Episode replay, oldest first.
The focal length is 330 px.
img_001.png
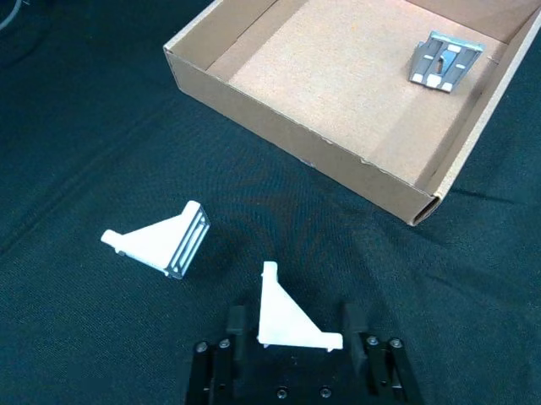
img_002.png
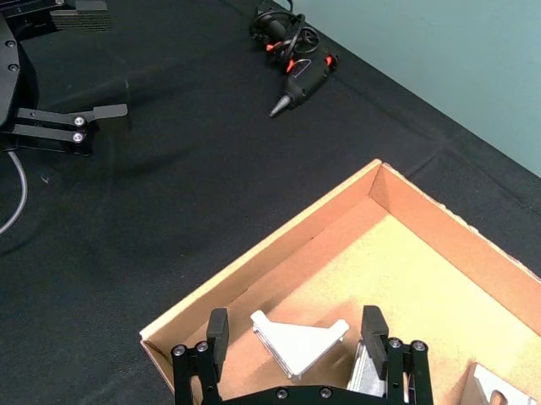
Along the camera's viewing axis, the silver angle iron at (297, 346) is 18 cm out.
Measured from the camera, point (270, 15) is 36 cm away.
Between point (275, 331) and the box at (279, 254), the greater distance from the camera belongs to the box at (279, 254).
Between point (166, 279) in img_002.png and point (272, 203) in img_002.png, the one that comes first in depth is point (166, 279) in img_002.png.
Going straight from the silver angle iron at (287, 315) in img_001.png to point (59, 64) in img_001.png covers 27 cm.
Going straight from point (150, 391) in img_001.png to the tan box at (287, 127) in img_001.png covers 17 cm.
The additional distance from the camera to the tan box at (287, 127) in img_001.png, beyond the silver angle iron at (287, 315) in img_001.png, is 5 cm.
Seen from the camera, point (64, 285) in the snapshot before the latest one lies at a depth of 20 cm.
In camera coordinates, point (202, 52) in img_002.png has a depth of 39 cm.
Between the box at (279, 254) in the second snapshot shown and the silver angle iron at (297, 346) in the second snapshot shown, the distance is 7 cm.
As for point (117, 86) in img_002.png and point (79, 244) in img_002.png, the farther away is point (117, 86) in img_002.png.
